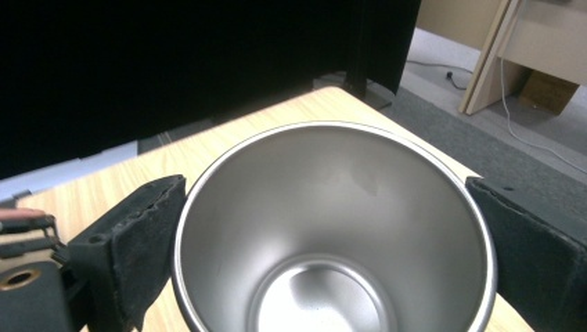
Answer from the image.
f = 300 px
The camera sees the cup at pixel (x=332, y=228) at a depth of 4.2in.
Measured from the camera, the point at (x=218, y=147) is 18.3in away.
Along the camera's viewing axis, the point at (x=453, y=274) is 3.1in out.
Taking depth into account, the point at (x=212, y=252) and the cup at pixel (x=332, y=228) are 1.7in apart.
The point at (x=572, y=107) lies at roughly 64.2in from the camera.
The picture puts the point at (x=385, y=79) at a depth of 62.9in.
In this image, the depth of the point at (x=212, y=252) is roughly 3.4in.
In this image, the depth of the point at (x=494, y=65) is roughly 55.3in.
